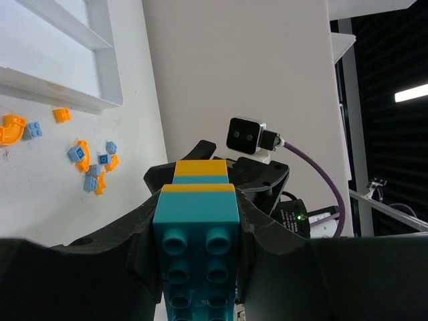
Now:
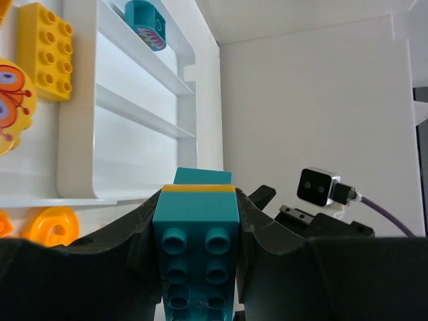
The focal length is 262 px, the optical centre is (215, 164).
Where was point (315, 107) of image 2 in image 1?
[243, 31]
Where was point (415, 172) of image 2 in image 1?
[334, 87]
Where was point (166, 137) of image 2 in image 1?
[80, 46]
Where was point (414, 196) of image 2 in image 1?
[334, 110]
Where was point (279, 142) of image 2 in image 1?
[211, 71]
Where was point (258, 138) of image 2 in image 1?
[190, 68]
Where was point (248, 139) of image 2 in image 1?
[180, 71]
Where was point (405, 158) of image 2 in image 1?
[325, 75]
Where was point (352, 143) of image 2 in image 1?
[279, 65]
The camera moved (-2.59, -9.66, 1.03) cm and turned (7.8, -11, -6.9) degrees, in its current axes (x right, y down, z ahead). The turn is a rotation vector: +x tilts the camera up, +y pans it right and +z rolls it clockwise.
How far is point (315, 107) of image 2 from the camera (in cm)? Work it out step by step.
In image 1: (243, 31)
Lens distortion: small
Corrected for the turn = (243, 31) rotated by (-7.8, 11, 6.9) degrees = (306, 76)
Shift in y = 76 - 107 = -31 px
Pixels from centre = 76 - 164 = -88 px
Depth = (focal length · move down - pixels from centre · move ahead) / shift = (262 · (-9.66) - (-88) · 1.03) / (-31) = (-2530.92 - (-90.64)) / (-31) = -2440.28 / (-31) = 78.7 cm
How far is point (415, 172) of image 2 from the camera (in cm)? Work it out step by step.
In image 1: (334, 87)
Lens distortion: small
Corrected for the turn = (334, 87) rotated by (-7.8, 11, 6.9) degrees = (404, 137)
Shift in y = 137 - 172 = -35 px
Pixels from centre = 137 - 164 = -27 px
Depth = (focal length · move down - pixels from centre · move ahead) / shift = (262 · (-9.66) - (-27) · 1.03) / (-35) = (-2530.92 - (-27.81)) / (-35) = -2503.11 / (-35) = 71.5 cm
